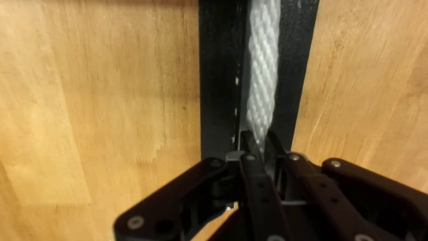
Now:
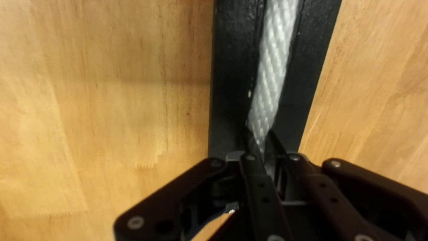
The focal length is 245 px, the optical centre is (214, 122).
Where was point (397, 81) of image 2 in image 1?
[407, 78]
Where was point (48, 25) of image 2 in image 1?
[56, 20]
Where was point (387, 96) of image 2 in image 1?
[397, 96]
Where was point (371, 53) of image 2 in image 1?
[374, 48]
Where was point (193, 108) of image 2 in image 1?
[189, 102]
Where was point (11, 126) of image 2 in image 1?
[24, 114]
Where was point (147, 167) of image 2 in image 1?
[146, 161]
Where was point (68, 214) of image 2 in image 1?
[73, 205]
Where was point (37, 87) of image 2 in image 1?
[46, 78]
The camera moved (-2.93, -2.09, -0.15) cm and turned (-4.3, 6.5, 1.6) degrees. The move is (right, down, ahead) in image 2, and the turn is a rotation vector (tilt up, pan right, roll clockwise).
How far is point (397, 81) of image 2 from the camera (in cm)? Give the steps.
In image 1: (407, 78)
Lens distortion: small
Corrected for the turn = (407, 78) rotated by (4.3, -6.5, -1.6) degrees = (367, 58)
Disparity in x = 367 − 397 = -30 px
Pixels from centre = 367 − 214 = 153 px
Depth = (focal length × move right − pixels from centre × move ahead) ÷ disparity = (245 × (-2.93) − 153 × (-0.15)) ÷ (-30) = (-717.85 − (-22.95)) ÷ (-30) = -694.9 ÷ (-30) = 23.2 cm
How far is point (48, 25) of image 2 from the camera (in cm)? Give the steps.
In image 1: (56, 20)
Lens distortion: small
Corrected for the turn = (56, 20) rotated by (4.3, -6.5, -1.6) degrees = (3, -7)
Disparity in x = 3 − 48 = -45 px
Pixels from centre = 3 − 214 = -211 px
Depth = (focal length × move right − pixels from centre × move ahead) ÷ disparity = (245 × (-2.93) − (-211) × (-0.15)) ÷ (-45) = (-717.85 − 31.65) ÷ (-45) = -749.5 ÷ (-45) = 16.7 cm
